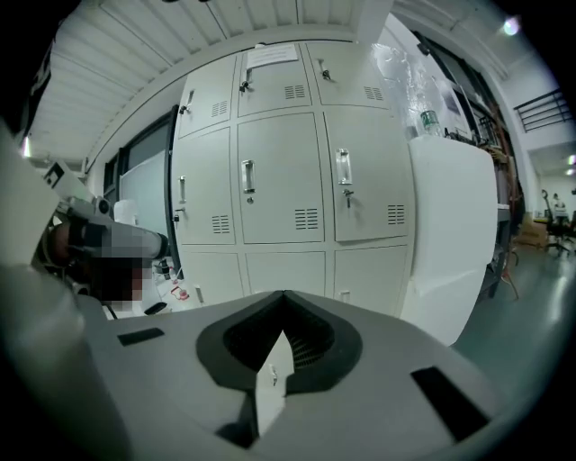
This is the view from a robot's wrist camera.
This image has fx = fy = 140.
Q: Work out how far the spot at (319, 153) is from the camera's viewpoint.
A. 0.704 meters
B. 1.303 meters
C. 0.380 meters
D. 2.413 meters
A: C
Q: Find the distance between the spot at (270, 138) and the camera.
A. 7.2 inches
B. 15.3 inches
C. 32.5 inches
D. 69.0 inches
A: B
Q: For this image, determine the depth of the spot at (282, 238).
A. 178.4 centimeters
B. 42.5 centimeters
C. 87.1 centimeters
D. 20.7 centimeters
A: B
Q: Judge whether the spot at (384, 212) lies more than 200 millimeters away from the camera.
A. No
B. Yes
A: B
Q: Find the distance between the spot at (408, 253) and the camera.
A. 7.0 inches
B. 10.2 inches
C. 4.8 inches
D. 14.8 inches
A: D
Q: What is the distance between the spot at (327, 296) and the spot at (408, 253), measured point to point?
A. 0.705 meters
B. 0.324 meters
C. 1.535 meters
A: B
